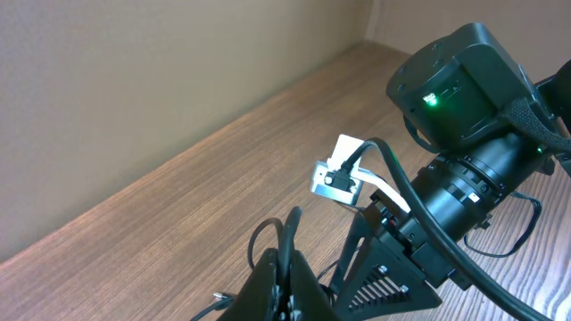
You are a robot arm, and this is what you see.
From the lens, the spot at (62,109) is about 39.8 cm away.
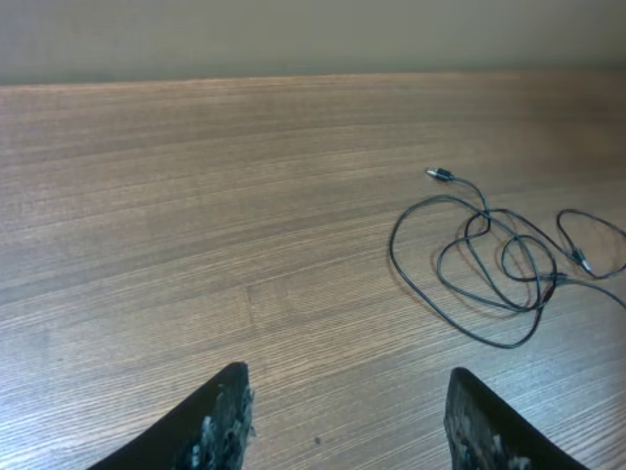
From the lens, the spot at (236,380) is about 8.5 cm away.
